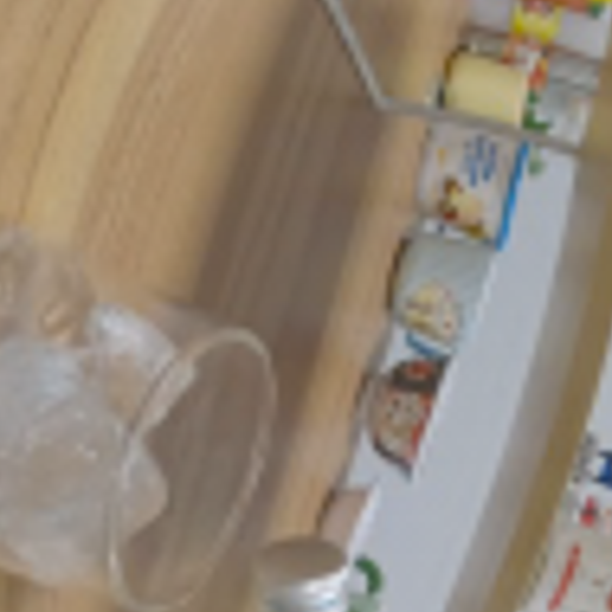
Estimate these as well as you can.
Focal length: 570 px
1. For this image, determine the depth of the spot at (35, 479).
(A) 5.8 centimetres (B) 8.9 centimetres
(B)
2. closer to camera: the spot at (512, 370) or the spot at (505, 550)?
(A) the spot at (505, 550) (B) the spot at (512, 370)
(A)
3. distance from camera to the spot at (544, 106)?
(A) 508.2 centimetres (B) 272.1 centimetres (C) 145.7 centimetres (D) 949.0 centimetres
(C)
